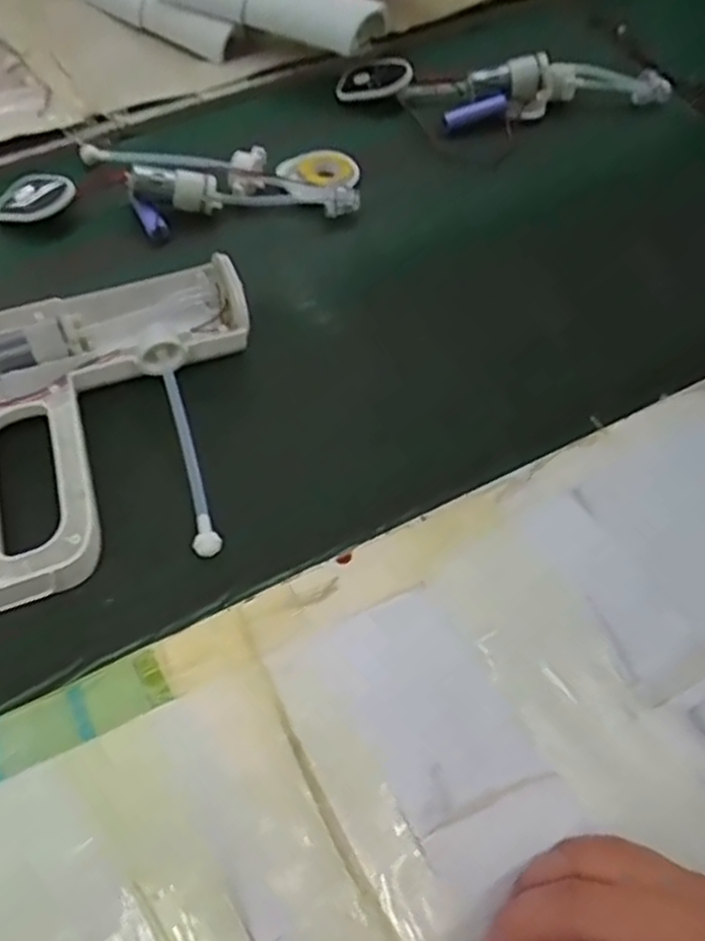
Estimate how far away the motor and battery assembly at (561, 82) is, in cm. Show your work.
Endpoints: (443, 117), (672, 86)
Real span: about 18.0 cm
Span in pixels = sqrt((672 - 443)^2 + (117 - 86)^2) = 231 px
Focal length: about 790 px
Depth = focal length * real span / span in pixels = 790 * 18.0 / 231 = 61.6 cm
